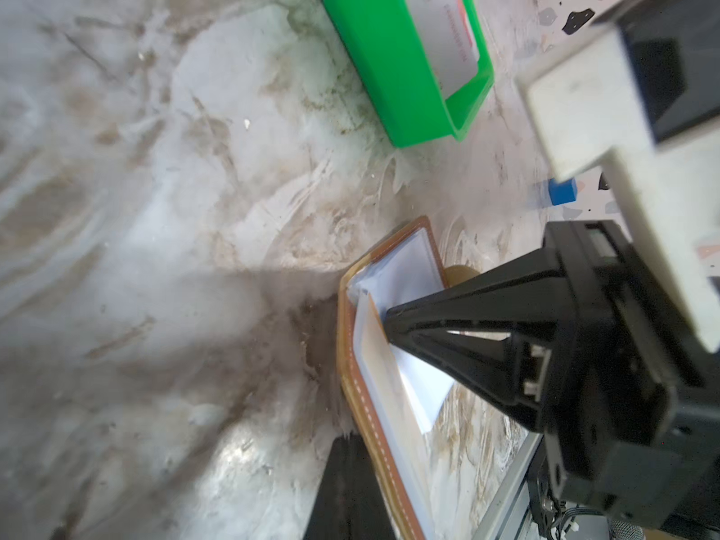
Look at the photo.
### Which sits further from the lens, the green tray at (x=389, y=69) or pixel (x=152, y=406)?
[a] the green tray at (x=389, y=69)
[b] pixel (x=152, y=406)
a

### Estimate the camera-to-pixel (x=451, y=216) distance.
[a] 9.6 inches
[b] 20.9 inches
a

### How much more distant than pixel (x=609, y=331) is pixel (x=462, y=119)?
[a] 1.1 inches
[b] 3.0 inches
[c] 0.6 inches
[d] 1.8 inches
b

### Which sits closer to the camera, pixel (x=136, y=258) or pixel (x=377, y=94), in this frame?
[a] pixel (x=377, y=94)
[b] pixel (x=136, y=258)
b

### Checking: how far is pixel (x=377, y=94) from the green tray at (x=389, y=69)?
0.6 inches.

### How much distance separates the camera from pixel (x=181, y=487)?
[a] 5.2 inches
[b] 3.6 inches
b

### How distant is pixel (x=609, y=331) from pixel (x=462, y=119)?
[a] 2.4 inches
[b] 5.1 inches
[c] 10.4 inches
b

